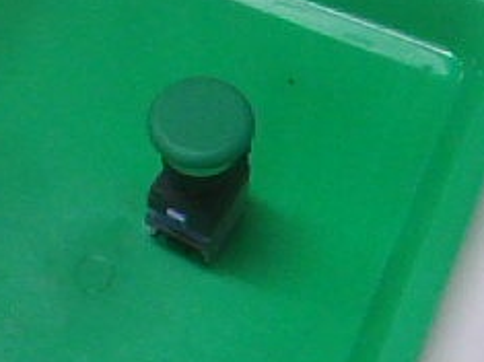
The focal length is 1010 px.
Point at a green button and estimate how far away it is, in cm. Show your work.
Position in the image: (200, 120)
Edges: (161, 152), (243, 97)
Size in pixels = sqrt((243 - 161)^2 + (152 - 97)^2) = 99 px
Physical size ≈ 3.6 cm
Depth = focal length * physical size / size in pixels = 1010 * 3.6 / 99 = 36.7 cm
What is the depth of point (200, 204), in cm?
37.4
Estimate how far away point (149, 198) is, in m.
0.384
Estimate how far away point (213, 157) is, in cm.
34.4
